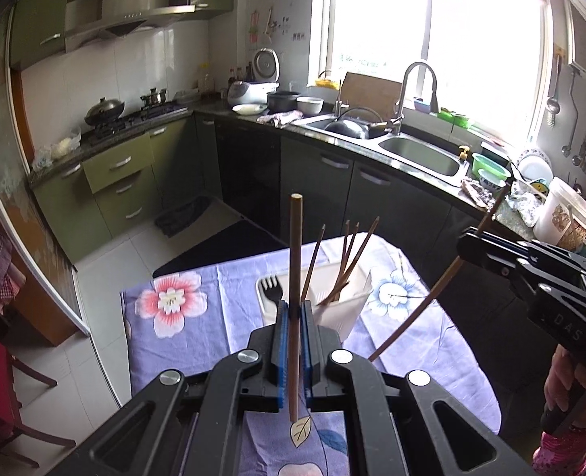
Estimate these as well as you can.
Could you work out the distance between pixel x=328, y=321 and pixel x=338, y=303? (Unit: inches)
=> 1.8 in
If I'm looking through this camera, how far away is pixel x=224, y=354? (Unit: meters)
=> 0.385 m
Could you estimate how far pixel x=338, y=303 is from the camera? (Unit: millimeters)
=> 291 mm
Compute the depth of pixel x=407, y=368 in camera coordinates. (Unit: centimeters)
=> 36.6 cm
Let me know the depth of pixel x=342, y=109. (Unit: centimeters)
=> 131.6 cm
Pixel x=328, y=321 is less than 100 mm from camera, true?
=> Nope
